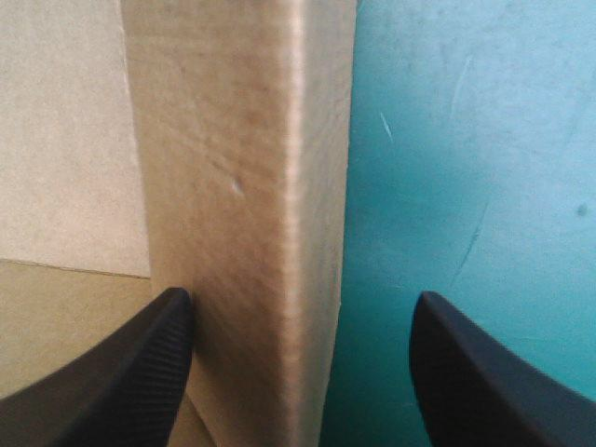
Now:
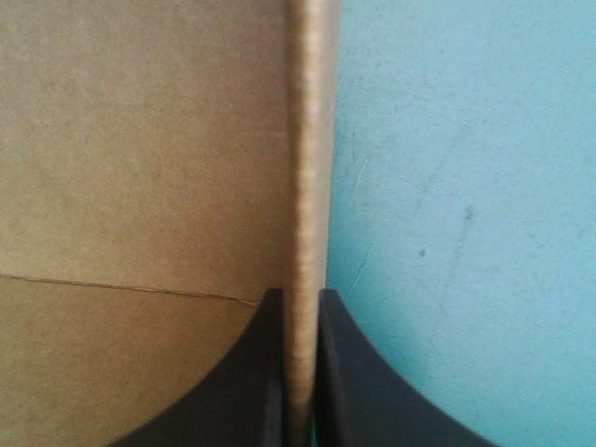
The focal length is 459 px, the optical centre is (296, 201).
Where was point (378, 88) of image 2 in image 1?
out of view
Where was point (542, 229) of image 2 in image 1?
out of view
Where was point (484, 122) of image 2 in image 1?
out of view
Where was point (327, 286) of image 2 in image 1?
[416, 274]
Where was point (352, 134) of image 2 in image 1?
[439, 12]
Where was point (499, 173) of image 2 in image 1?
out of view
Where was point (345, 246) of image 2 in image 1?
[440, 212]
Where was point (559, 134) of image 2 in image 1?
out of view
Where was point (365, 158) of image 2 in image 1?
[467, 55]
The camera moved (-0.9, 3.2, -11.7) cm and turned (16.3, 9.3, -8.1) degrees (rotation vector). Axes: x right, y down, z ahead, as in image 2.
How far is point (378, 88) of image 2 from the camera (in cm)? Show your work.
Match in image 1: out of view, so can't triangulate
Depth by eye ~ 29.5 cm
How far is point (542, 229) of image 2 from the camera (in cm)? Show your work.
Match in image 1: out of view, so can't triangulate
Depth by eye ~ 28.7 cm
